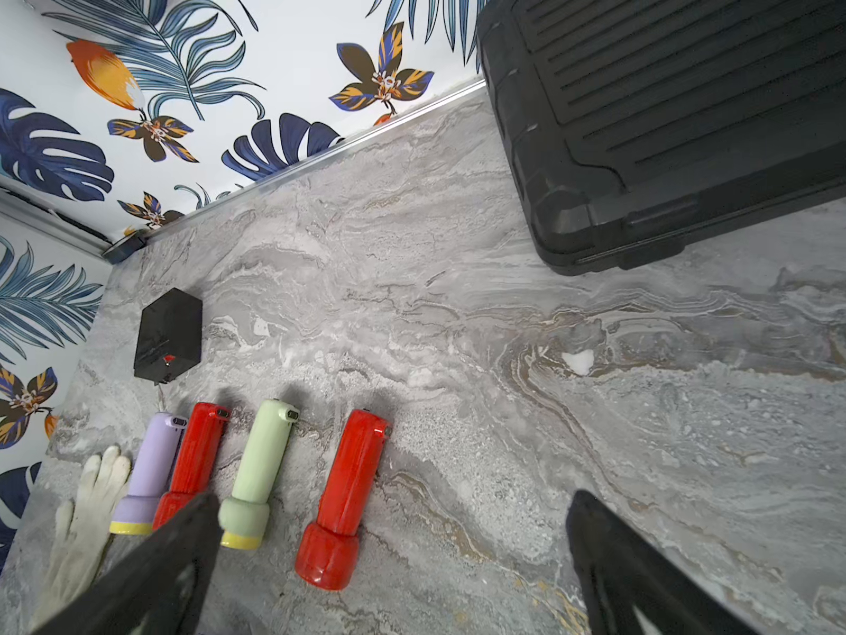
**Question:** Side of the black case @ <688, 120> with respect to the end effector: left or right?
**Answer:** Right.

**Question:** How far to the side of the end effector does the red flashlight @ <329, 547> lie?
**Answer:** Left: 5.2 centimetres.

**Question:** How far does the TCP still need to travel forward to reach the level of the black case @ <688, 120>?
**Answer:** 18.0 centimetres.

